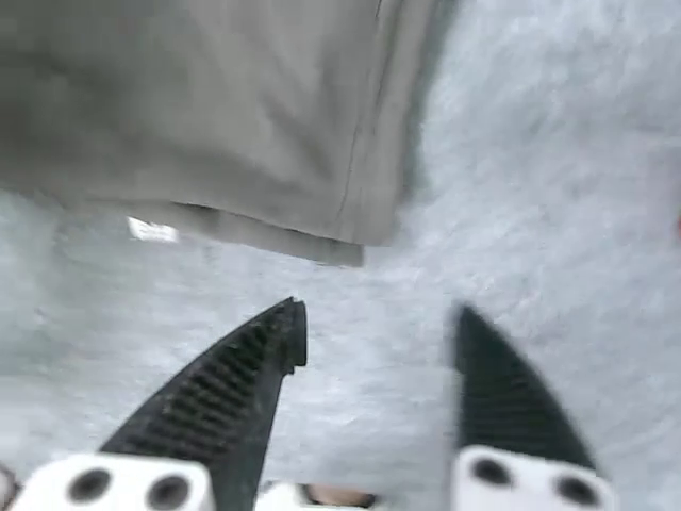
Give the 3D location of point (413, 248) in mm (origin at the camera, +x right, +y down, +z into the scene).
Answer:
(31, 0, 194)

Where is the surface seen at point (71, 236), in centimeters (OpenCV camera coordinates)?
(-10.8, -0.5, 20.0)

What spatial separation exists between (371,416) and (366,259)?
0.274ft

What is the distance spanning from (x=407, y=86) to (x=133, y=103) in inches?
3.88

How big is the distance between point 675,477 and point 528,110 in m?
0.203

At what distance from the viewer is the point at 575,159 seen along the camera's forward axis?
0.578 feet

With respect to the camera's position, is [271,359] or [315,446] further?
[315,446]

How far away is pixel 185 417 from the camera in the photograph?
8.9cm

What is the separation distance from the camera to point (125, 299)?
0.211 metres

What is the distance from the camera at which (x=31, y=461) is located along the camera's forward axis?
256 mm

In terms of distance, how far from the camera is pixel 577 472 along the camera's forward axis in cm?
7.5

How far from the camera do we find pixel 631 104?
168mm

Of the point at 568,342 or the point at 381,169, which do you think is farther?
the point at 568,342

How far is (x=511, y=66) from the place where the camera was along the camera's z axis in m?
0.165

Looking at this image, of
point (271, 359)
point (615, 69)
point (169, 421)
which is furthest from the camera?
point (615, 69)

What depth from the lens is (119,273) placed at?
206 millimetres

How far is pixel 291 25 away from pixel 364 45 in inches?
1.00

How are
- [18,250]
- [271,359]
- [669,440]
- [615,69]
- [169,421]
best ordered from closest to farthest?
[169,421]
[271,359]
[615,69]
[18,250]
[669,440]

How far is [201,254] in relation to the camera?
20.0 cm

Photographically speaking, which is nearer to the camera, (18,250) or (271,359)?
(271,359)

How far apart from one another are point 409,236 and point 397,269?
0.015 m

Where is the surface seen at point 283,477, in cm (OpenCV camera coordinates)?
(-2.6, 11.7, 25.0)

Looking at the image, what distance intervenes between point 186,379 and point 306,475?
175 mm
